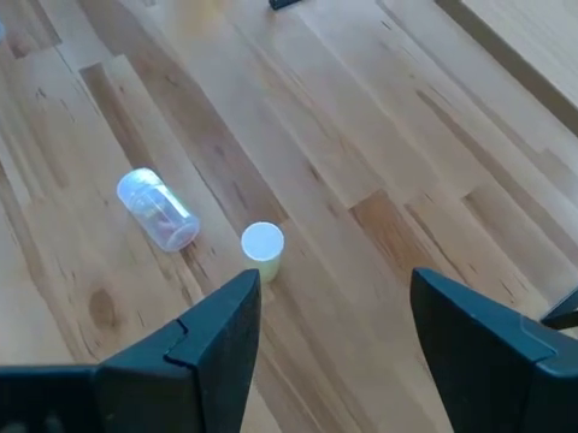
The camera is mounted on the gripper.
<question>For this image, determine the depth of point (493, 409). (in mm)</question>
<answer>~68 mm</answer>
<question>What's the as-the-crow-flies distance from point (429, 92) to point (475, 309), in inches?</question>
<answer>~13.9 in</answer>
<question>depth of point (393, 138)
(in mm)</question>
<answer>~357 mm</answer>
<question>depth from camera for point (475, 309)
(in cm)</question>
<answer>~7.7 cm</answer>
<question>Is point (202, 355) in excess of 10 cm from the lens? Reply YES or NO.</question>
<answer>NO</answer>
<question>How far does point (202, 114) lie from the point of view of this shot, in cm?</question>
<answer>~35.7 cm</answer>
